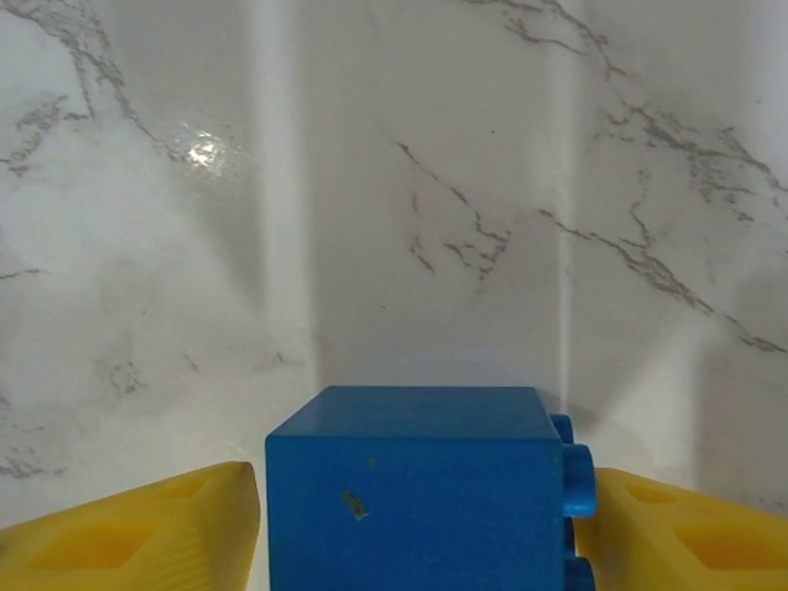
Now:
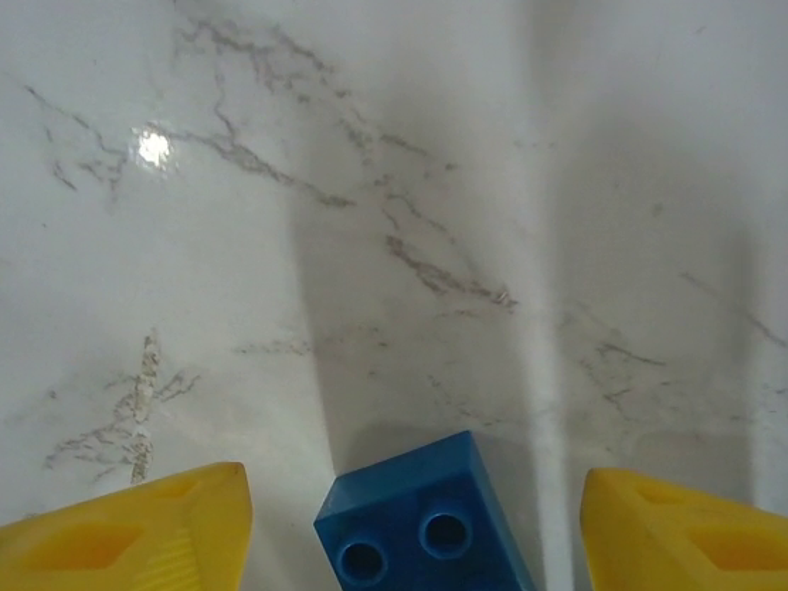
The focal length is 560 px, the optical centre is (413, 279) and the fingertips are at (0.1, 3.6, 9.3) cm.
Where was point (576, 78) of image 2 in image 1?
out of view
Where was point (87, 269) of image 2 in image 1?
[425, 367]
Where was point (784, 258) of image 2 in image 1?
out of view
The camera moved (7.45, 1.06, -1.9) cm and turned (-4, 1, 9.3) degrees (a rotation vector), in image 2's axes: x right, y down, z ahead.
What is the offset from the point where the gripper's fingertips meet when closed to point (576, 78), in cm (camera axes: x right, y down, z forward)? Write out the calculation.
Match in image 1: out of view, so can't triangulate
Depth ≈ 10.8 cm
Right of the camera = (x − centre x) × depth ÷ focal length = (576 − 413) × 10.8 ÷ 560 = 3.1 cm
Down from the camera = (y − centre y) × depth ÷ focal length = (78 − 279) × 10.8 ÷ 560 = -3.9 cm
Offset = (right, down, depth) − fingertips = (3.1, -3.9, 10.8) − (0.1, 3.6, 9.3) = (3.0, -7.5, 1.5) cm
Between the fingers? no
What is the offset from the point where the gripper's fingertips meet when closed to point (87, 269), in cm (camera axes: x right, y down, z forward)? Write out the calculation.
Match in image 1: (425, 367)
Lens distortion: small
Without the rotation = (425, 367) rotated by (4, -1, -9.3) degrees = (426, 325)
Shift in x = 426 − 87 = 339 px
Pixels from centre = 426 − 413 = 13 px
Depth = (focal length × move right − pixels from centre × move ahead) ÷ shift = (560 × 7.45 − 13 × (-1.9)) ÷ 339 = (4172 − (-24.7)) ÷ 339 = 4196.7 ÷ 339 = 12.4 cm
Right of the camera = (x − centre x) × depth ÷ focal length = (87 − 413) × 12.4 ÷ 560 = -7.2 cm
Down from the camera = (y − centre y) × depth ÷ focal length = (269 − 279) × 12.4 ÷ 560 = -0.2 cm
Offset = (right, down, depth) − fingertips = (-7.2, -0.2, 12.4) − (0.1, 3.6, 9.3) = (-7.3, -3.8, 3.1) cm
Between the fingers? no
